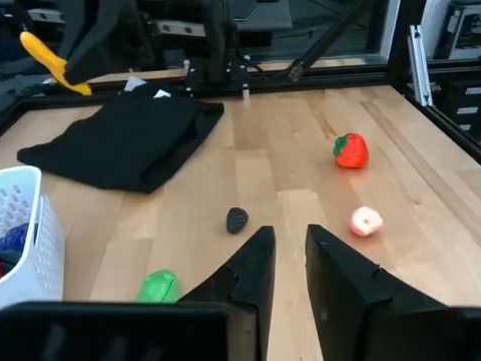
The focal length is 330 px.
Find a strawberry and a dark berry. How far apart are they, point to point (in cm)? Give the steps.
Strawberry: at (351, 151), depth: about 41.2 cm
Dark berry: at (236, 215), depth: about 34.3 cm
Gap across the image: about 15.8 cm
Depth gap = 41.2 - 34.3 = 6.9 cm
Straight-line distance = sqrt(gap across the image^2 + depth gap^2) = sqrt(15.8^2 + 6.9^2) = 17.2 cm
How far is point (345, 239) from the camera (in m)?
0.34
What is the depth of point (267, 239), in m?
0.09
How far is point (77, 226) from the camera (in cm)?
35.9
